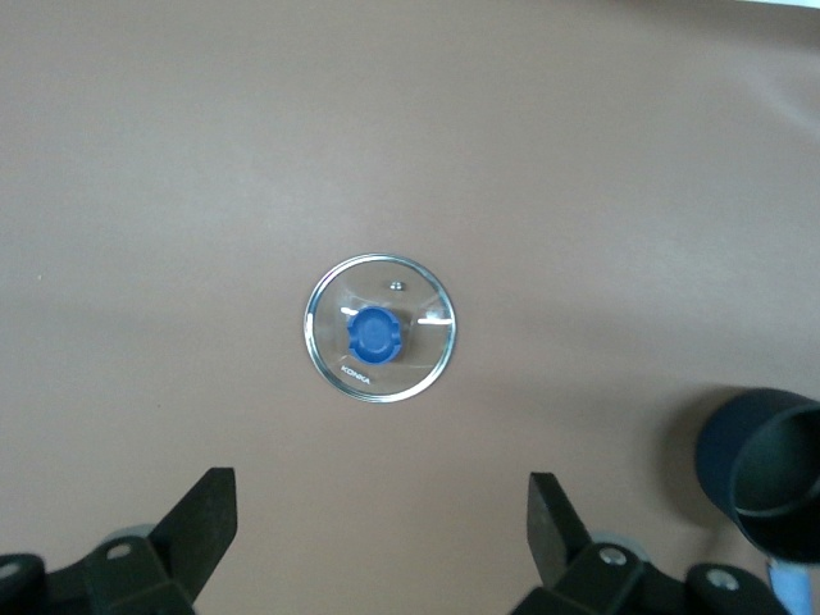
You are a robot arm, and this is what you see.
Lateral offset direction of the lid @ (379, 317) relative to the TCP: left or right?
left

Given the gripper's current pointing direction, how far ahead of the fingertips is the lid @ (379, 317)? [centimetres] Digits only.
36.0

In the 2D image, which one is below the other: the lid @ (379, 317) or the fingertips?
the fingertips

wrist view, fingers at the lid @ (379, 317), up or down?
up

